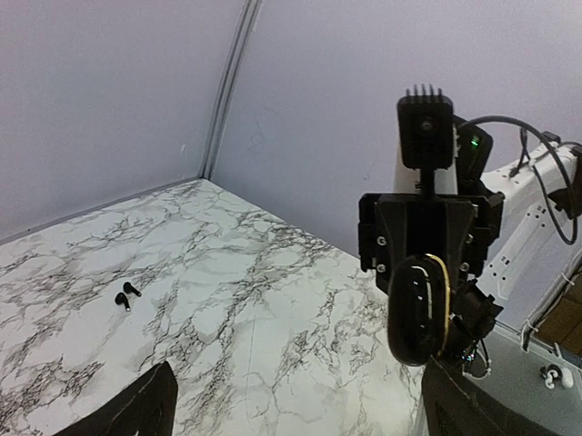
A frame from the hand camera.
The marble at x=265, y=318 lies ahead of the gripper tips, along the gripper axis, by 0.301m.
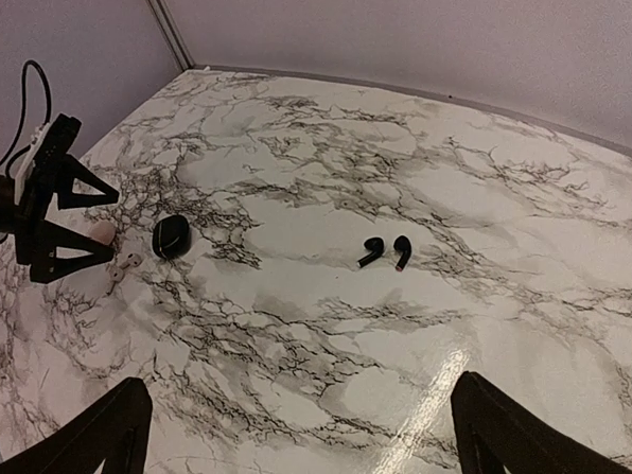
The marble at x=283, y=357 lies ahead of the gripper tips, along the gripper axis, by 0.144m.
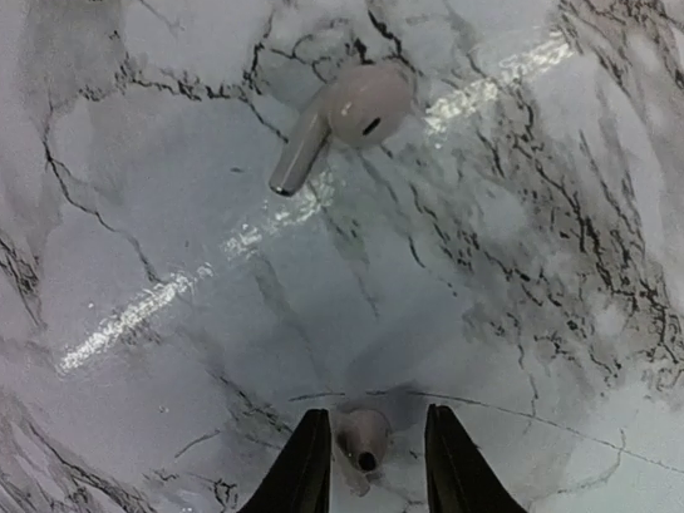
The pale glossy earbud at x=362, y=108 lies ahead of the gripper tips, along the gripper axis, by 0.015m.
